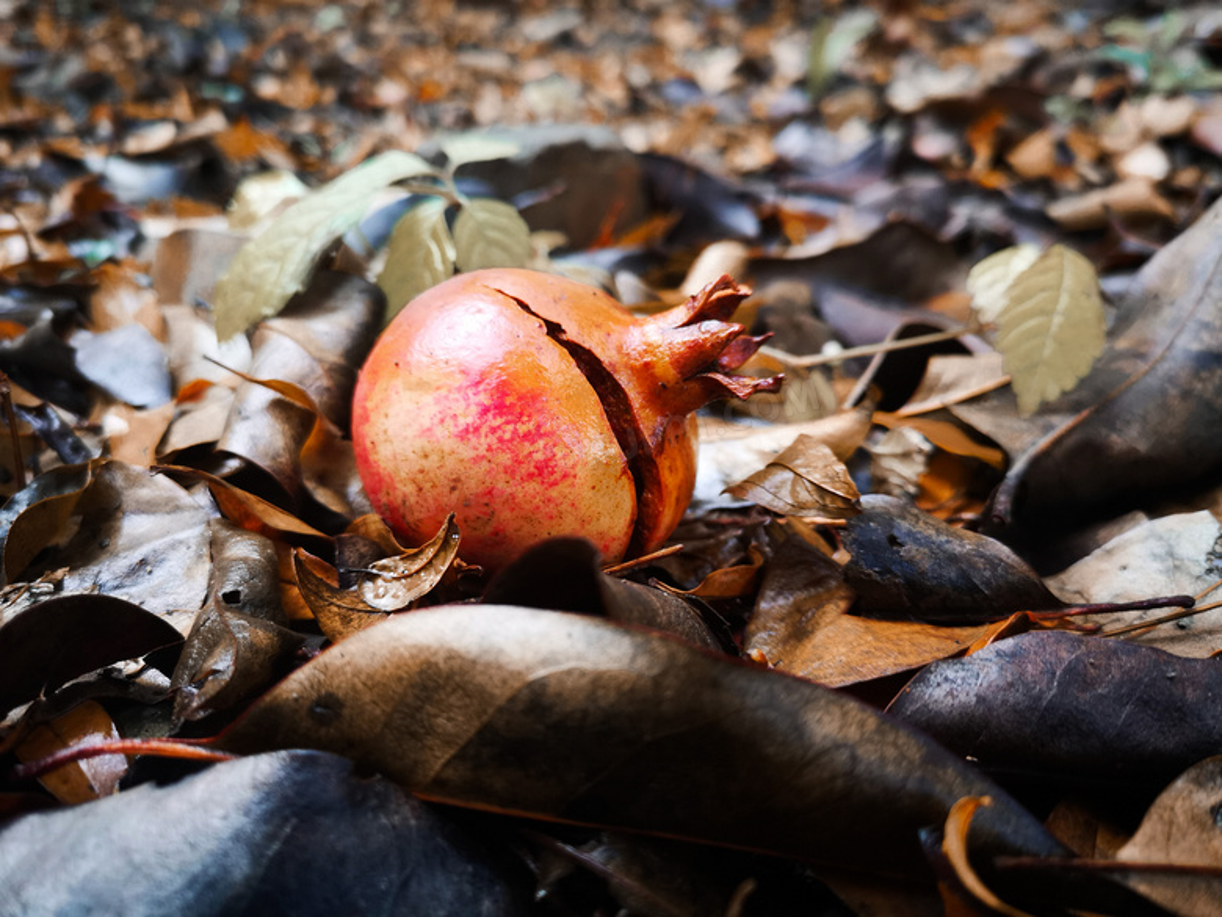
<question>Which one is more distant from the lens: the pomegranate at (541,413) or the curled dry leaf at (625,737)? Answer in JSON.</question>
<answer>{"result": "pomegranate"}</answer>
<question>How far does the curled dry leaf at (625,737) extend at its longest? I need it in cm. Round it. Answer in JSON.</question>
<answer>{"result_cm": 12}</answer>
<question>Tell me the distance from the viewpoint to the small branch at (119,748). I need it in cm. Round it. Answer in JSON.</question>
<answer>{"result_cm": 17}</answer>
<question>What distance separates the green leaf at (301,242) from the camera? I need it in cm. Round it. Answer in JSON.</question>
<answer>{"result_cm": 29}</answer>
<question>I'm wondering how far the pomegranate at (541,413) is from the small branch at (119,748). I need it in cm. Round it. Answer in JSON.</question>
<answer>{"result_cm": 10}</answer>
